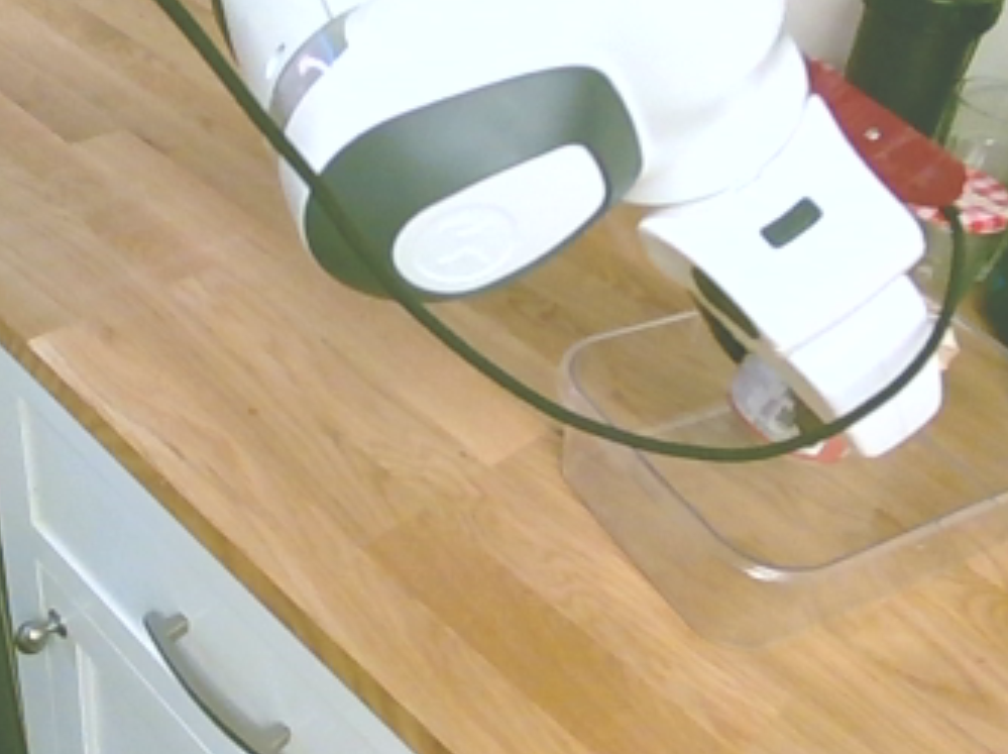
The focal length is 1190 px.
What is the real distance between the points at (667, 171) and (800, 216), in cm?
5.0
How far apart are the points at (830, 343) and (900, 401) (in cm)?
4.1
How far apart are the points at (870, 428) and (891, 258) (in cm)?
7.1
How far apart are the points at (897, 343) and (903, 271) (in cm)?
3.0
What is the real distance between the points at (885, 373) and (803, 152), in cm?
8.3
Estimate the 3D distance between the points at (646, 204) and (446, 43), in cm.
10.5
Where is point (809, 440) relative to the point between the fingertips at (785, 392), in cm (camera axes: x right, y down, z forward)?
0.1, 2.2, -3.1
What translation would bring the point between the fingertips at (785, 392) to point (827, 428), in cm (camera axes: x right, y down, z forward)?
0.7, 1.5, -3.6
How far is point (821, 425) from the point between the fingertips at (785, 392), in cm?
4.6
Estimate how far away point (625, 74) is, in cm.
36.0
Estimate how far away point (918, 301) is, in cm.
41.3
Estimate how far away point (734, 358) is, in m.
0.602
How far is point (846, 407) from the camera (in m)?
0.423
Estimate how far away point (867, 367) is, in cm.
41.6
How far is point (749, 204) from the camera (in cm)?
41.1
